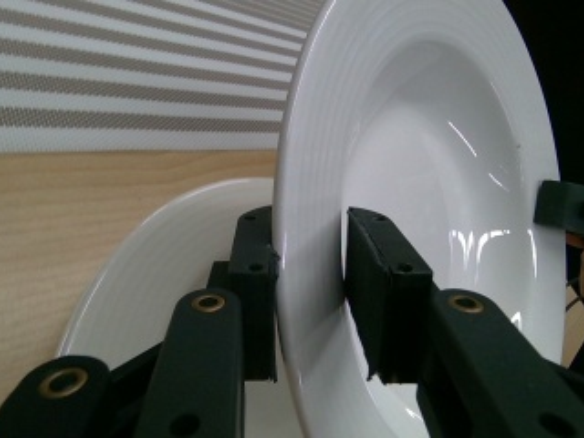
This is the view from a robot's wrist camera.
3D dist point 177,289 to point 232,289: 6.7 centimeters
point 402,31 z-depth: 12.9 centimeters
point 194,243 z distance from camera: 14.8 centimeters
